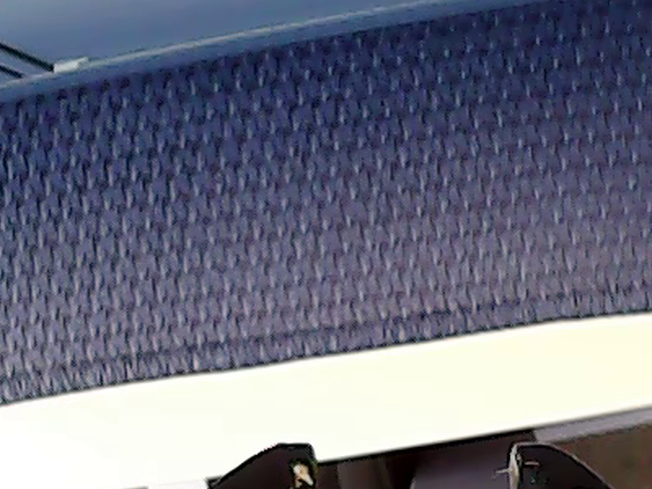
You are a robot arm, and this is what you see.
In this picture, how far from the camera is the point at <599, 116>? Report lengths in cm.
It's roughly 35.4 centimetres from the lens.
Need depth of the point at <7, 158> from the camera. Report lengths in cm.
I'd estimate 37.5 centimetres.
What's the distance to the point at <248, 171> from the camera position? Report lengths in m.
Maybe 0.367 metres.
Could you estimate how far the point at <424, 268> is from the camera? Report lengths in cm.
Around 36.6 centimetres.
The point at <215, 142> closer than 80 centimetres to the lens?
Yes
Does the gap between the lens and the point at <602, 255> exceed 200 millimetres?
Yes
